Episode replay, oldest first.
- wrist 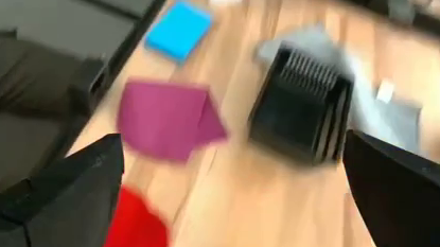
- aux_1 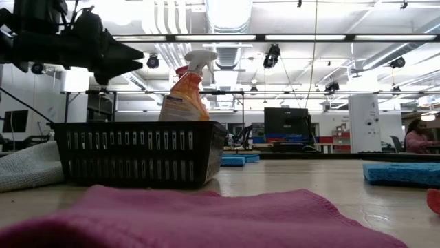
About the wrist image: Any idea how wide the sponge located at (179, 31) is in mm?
68 millimeters
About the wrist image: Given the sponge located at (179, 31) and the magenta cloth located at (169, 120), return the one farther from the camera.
The sponge
